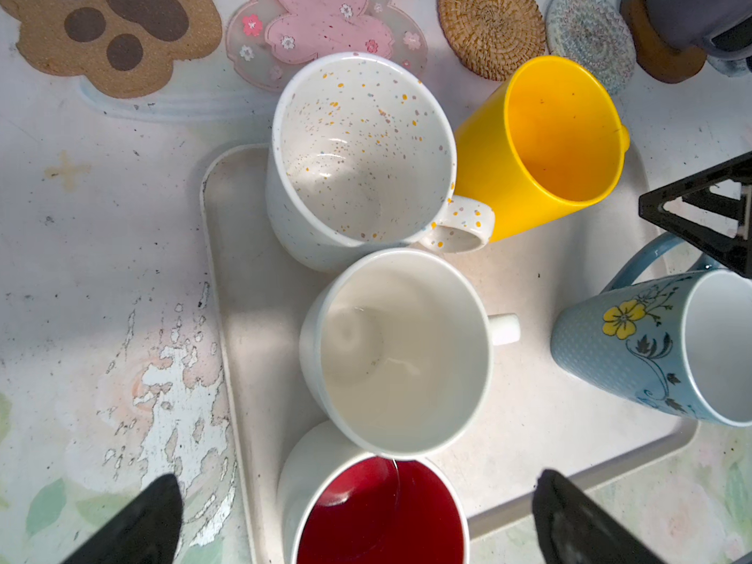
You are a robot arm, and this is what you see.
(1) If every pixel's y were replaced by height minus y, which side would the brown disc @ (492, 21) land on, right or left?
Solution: right
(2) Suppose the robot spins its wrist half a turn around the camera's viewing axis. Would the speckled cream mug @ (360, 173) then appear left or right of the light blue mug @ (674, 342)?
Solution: right
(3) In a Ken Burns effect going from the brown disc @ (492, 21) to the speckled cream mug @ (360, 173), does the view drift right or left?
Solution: left
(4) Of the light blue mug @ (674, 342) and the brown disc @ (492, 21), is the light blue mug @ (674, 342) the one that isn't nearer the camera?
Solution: no
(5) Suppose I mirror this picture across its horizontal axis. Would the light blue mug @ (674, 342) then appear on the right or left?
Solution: right
